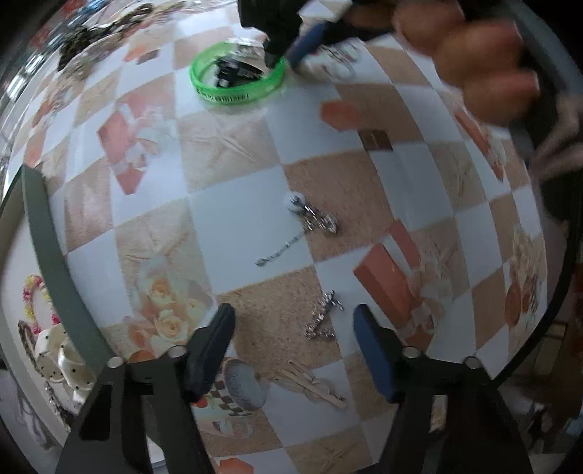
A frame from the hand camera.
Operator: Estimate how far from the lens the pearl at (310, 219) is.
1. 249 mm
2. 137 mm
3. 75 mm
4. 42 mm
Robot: 2
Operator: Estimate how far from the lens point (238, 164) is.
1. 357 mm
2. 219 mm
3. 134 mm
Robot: 3
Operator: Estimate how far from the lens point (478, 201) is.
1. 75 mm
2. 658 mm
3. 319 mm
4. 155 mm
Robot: 4
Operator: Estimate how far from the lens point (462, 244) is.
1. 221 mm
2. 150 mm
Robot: 2
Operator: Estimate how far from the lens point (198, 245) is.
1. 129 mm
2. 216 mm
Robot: 1
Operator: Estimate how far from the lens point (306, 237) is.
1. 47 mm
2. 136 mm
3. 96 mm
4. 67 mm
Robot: 2
